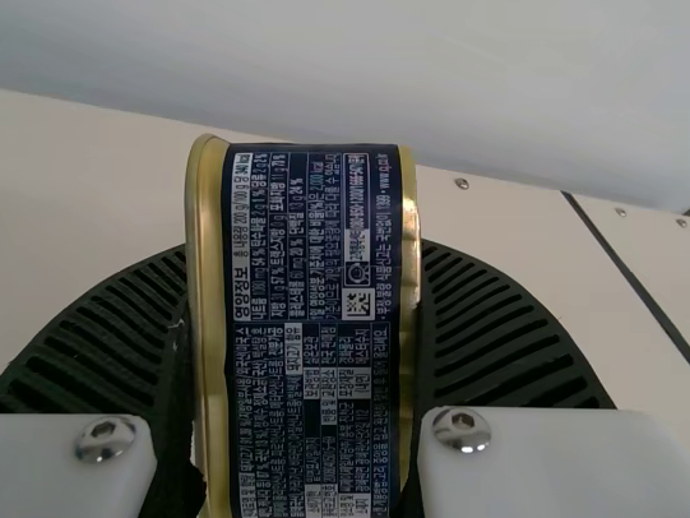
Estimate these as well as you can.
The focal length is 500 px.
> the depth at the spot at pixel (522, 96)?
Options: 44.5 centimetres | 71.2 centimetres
44.5 centimetres
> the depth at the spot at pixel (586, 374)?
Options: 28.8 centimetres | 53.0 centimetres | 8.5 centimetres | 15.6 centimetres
8.5 centimetres
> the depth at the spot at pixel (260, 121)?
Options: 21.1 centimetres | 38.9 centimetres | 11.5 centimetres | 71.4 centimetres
38.9 centimetres
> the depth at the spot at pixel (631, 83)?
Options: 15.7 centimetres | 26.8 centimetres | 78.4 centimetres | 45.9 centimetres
45.9 centimetres
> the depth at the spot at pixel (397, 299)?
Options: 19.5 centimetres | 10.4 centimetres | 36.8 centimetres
10.4 centimetres
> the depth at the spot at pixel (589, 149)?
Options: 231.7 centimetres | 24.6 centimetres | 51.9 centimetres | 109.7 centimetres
51.9 centimetres
